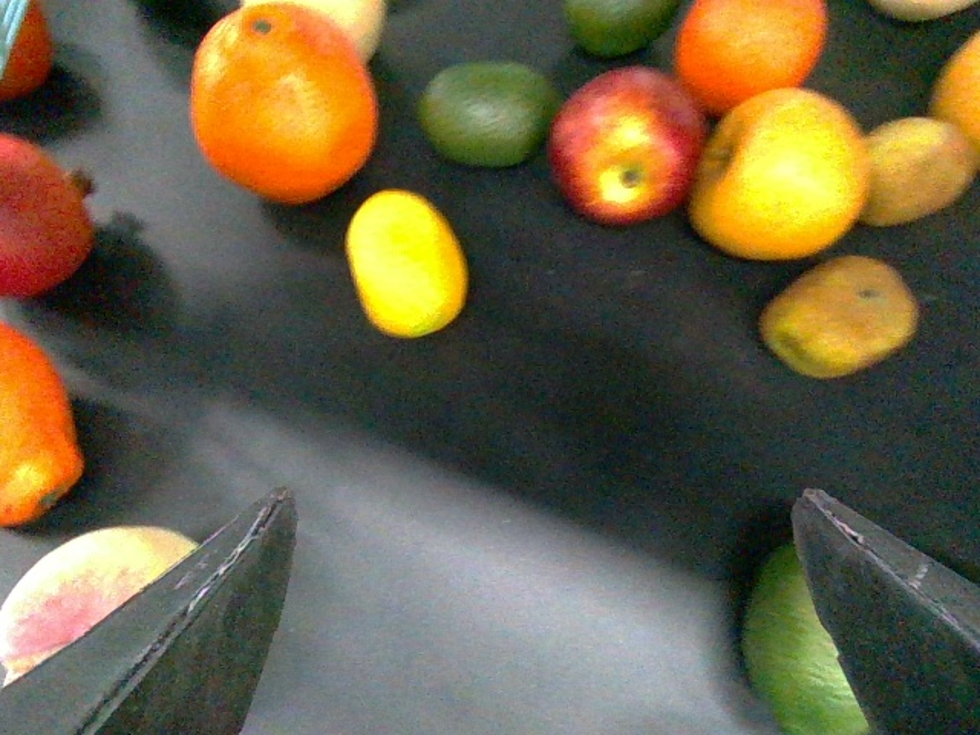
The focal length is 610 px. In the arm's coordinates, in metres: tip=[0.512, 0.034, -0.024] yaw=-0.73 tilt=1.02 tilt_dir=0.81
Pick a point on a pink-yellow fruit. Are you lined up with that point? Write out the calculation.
Pink-yellow fruit: at (77, 588)
Spot straight below the gripper: (477, 631)
Gap right in the image ≈ -0.150 m
Gap up in the image ≈ 0.005 m
Image right, in the arm's axes = (cos(yaw), sin(yaw)) = (cos(-0.73), sin(-0.73)) = (0.745, -0.667)
Image up, in the arm's axes = (-sin(yaw), cos(yaw)) = (0.667, 0.745)
Move = gap right * image right + gap up * image up = -0.150 * (0.745, -0.667) + 0.005 * (0.667, 0.745) = (-0.108, 0.104) m
New position = tip + move = (0.512, 0.034) + (-0.108, 0.104) = (0.404, 0.138) m
Distance to move = sqrt((-0.108)^2 + 0.104^2) = 0.150 m
Lined up (within 0.02 m)? 0.150 >= 0.02, so no
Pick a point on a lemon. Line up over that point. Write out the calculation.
Lemon: at (408, 261)
Spot straight below the gripper: (477, 631)
Gap right in the image ≈ -0.040 m
Gap up in the image ≈ 0.164 m
Image right, in the arm's axes = (cos(yaw), sin(yaw)) = (cos(-0.73), sin(-0.73)) = (0.745, -0.667)
Image up, in the arm's axes = (-sin(yaw), cos(yaw)) = (0.667, 0.745)
Move = gap right * image right + gap up * image up = -0.040 * (0.745, -0.667) + 0.164 * (0.667, 0.745) = (0.080, 0.149) m
New position = tip + move = (0.512, 0.034) + (0.080, 0.149) = (0.592, 0.183) m
Distance to move = sqrt(0.080^2 + 0.149^2) = 0.169 m
Already lined up (within 0.02 m)? 0.169 >= 0.02, so no
